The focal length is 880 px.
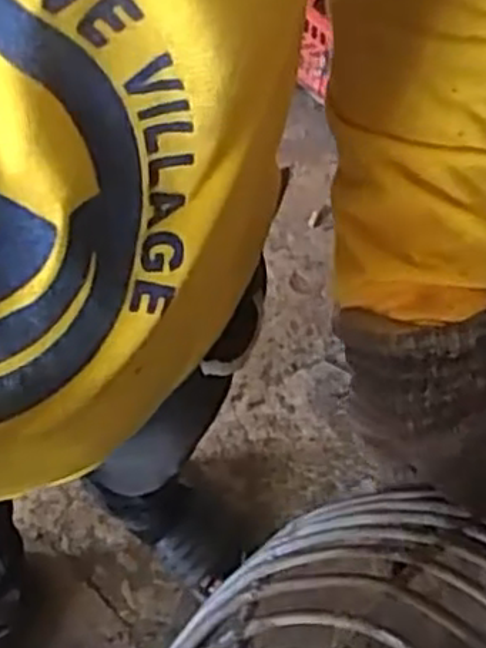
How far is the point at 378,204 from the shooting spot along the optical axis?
14.86 inches

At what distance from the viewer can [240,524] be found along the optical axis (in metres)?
1.191

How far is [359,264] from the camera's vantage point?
0.389m

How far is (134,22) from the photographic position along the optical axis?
0.210 metres

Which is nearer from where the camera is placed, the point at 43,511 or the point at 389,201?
the point at 389,201

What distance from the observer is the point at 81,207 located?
245 millimetres

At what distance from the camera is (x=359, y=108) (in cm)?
37.7

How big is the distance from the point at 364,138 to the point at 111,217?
0.158 m

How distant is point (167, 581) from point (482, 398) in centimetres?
89.8

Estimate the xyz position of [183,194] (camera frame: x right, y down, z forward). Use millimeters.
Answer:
(-18, -38, 270)

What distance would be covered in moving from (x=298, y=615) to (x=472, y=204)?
18.0 cm

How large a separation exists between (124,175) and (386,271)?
16.0cm

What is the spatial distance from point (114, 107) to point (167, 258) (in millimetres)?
58

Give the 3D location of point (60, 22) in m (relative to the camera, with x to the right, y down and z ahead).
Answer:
(-0.040, -0.065, 0.200)

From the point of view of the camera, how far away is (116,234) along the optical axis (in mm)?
259

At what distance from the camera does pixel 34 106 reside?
0.696 feet

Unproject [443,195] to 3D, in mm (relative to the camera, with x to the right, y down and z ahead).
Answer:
(80, -50, 361)

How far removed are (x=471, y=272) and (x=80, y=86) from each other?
0.200 meters

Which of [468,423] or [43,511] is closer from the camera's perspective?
[468,423]

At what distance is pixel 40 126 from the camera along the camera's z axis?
0.712 feet
